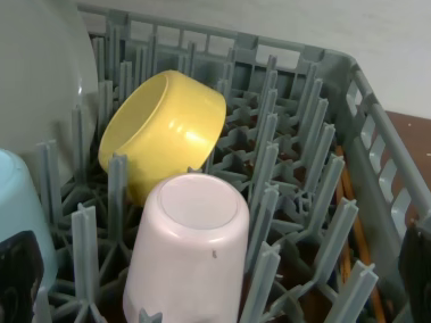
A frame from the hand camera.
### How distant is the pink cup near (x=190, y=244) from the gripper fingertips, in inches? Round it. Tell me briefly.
The gap between the jaw tips and the pink cup near (x=190, y=244) is about 4 inches.

